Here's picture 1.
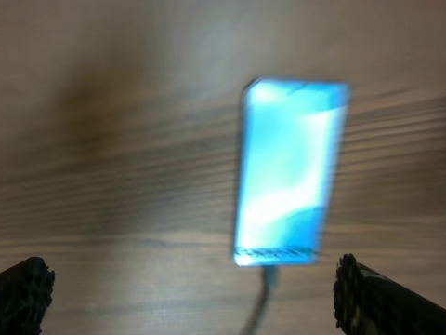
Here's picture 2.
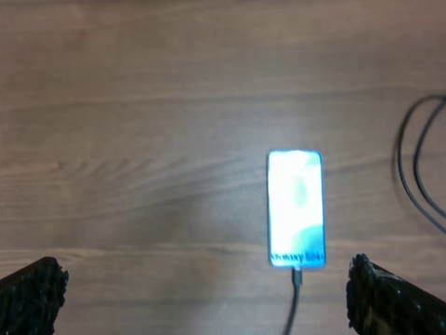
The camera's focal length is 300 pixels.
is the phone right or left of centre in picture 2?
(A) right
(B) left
A

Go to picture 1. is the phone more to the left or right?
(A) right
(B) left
A

